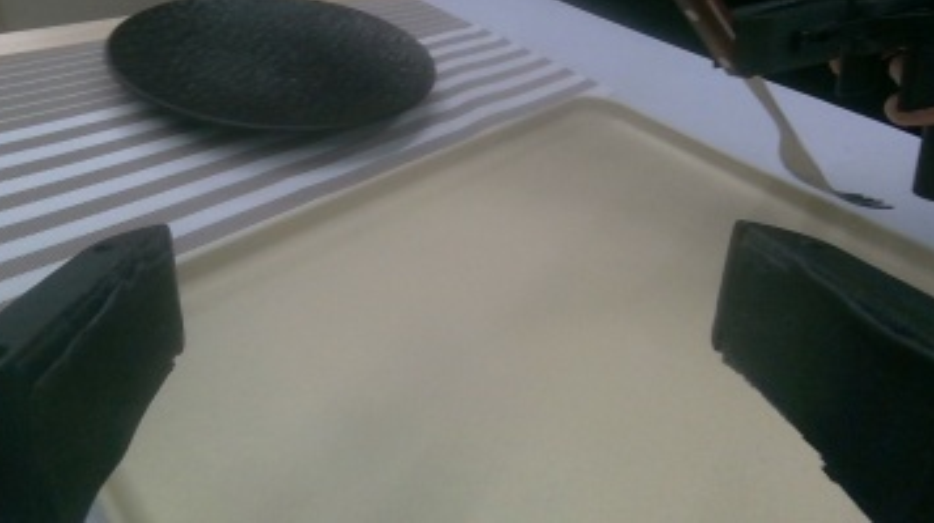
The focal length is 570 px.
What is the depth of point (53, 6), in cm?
135.4
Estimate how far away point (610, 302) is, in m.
0.257
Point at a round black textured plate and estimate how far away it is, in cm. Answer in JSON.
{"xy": [249, 58], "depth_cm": 39.0}
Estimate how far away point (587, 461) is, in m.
0.193
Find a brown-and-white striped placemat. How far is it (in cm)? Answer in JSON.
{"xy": [9, 160], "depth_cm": 28.1}
